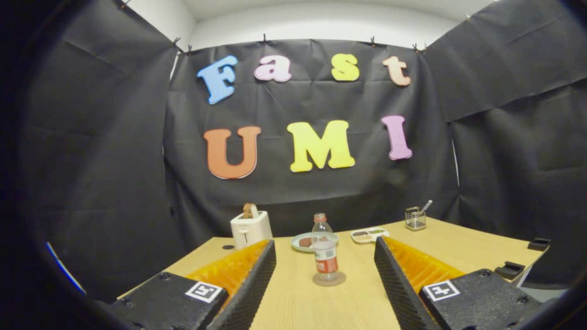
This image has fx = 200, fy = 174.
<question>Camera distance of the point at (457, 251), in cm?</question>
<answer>42.4 centimetres.</answer>
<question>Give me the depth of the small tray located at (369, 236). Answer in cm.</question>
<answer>77.2 centimetres.</answer>
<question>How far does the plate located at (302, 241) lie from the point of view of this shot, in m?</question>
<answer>0.812 metres.</answer>
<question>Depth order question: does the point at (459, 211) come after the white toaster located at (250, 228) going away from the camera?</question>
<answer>Yep.</answer>
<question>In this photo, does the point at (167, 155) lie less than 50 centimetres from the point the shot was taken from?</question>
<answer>Nope.</answer>
